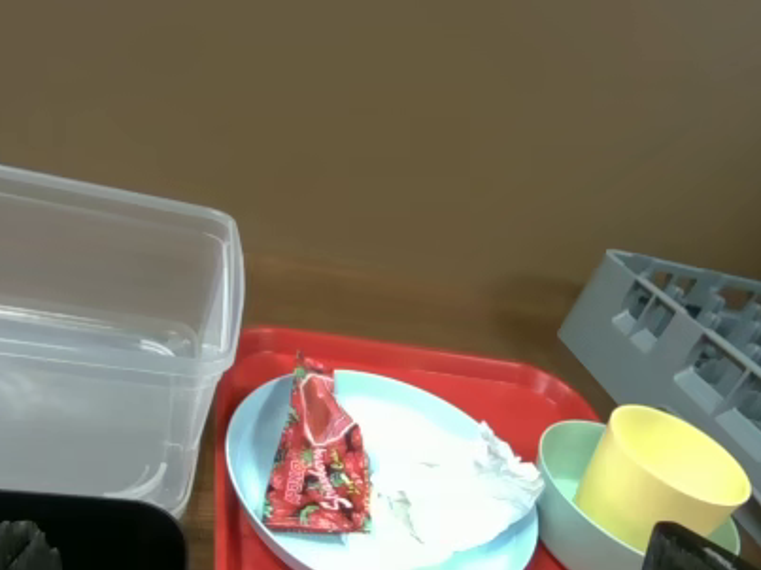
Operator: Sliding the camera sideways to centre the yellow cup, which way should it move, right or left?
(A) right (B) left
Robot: (A)
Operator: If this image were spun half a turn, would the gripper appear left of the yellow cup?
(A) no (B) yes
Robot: (A)
